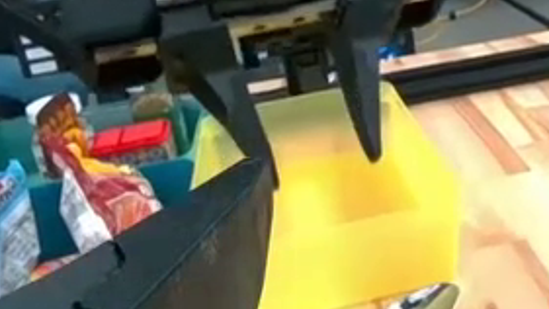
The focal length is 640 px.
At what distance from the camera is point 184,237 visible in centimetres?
8.1

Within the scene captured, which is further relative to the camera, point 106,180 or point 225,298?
point 106,180

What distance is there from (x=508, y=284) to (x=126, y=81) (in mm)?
278

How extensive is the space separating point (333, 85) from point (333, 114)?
99 millimetres

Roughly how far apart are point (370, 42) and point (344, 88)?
0.030 metres

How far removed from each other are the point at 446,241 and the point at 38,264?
0.276m

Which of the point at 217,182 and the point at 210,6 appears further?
the point at 210,6

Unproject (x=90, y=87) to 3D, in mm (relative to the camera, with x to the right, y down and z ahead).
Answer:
(-82, -32, 309)

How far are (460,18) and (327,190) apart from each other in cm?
338.2

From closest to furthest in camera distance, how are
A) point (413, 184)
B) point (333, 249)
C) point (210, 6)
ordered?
point (210, 6) < point (333, 249) < point (413, 184)

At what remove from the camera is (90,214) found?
43.1cm

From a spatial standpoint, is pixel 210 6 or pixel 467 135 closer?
pixel 210 6

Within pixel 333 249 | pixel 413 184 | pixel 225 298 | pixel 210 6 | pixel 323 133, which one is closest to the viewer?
pixel 225 298

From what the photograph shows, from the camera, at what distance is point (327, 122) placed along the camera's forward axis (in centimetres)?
62.9

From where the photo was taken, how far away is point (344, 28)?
29.9 cm

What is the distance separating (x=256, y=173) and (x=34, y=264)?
15.87 inches

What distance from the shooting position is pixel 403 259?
1.399 ft

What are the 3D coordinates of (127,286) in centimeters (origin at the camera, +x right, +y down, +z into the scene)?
(-1.4, 1.3, 7.0)

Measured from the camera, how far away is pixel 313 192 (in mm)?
603

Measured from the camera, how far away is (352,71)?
0.302 m

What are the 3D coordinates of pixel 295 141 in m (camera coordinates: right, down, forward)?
(0.023, -0.013, 0.637)

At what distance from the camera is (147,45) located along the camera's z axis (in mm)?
293

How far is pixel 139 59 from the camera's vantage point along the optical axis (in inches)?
11.99
